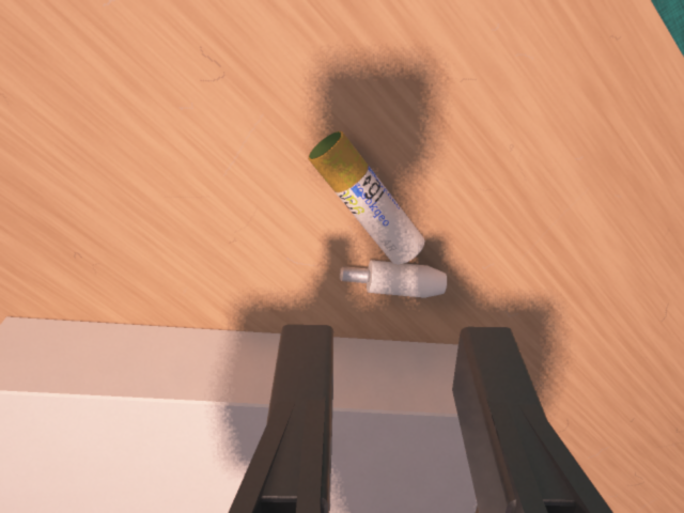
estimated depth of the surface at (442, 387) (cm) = 22.1
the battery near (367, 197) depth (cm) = 19.2
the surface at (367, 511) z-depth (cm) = 23.7
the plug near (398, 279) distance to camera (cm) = 21.3
